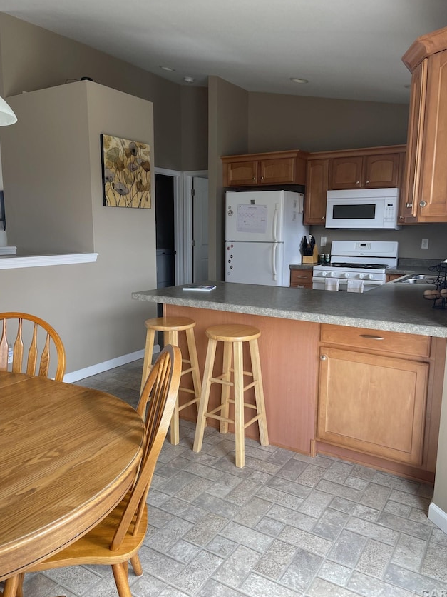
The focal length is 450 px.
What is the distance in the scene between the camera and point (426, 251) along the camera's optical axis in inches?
188

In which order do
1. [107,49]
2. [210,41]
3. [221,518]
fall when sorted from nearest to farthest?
[221,518] < [210,41] < [107,49]

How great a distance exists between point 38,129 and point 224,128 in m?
2.24

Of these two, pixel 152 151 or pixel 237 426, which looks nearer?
pixel 237 426

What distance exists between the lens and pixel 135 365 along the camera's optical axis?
4.18 m

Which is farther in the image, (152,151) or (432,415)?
(152,151)

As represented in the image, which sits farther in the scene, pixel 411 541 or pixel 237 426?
pixel 237 426

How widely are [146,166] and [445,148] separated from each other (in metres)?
2.83

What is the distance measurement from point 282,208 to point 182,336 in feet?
7.81

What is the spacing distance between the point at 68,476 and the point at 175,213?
5453 millimetres

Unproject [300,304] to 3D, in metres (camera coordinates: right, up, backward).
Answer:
(0.41, -0.03, -2.42)

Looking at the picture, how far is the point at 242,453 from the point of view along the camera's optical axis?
2387 mm

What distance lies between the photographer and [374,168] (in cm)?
467

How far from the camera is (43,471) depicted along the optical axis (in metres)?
1.07

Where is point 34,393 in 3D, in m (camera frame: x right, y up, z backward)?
(-0.66, -0.33, -1.57)

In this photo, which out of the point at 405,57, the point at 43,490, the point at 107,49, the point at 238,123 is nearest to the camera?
the point at 43,490

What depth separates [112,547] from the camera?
117 cm

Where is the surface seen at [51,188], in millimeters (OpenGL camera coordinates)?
(-1505, 965, -3943)

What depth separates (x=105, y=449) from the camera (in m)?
1.17

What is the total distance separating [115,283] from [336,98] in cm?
332

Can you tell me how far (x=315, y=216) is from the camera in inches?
205

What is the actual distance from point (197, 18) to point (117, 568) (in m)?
3.60

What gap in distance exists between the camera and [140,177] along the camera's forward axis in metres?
4.17
